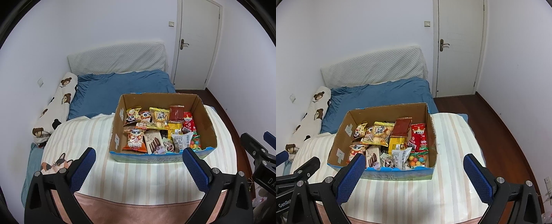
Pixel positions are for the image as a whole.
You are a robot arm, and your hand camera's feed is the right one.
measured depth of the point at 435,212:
0.9 feet.
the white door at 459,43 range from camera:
5.0 feet.
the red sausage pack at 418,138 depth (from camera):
1.5 feet.
